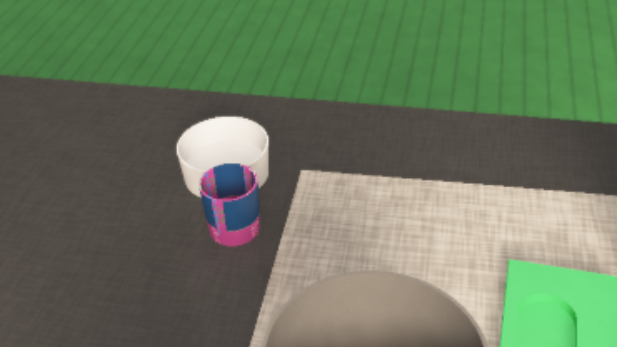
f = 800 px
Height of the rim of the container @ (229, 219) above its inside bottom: 3 cm
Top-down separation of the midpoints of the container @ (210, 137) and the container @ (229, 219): 5 cm
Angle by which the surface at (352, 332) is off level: 87 deg
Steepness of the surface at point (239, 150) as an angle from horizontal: 1 deg
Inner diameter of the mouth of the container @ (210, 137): 5 cm
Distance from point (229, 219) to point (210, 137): 9 cm
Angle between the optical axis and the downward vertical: 50 deg
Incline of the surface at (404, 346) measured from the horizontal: 87 deg
